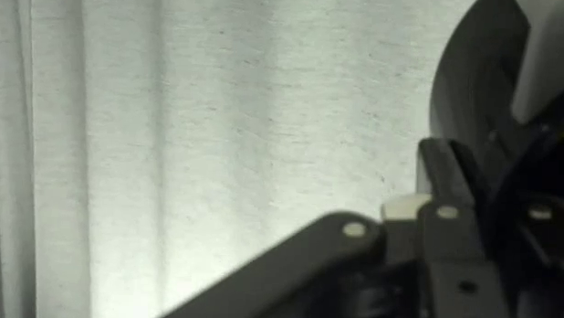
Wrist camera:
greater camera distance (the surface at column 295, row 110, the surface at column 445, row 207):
The surface at column 295, row 110.
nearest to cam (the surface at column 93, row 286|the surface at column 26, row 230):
The surface at column 93, row 286.
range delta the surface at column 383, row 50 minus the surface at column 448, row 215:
0.99 m.
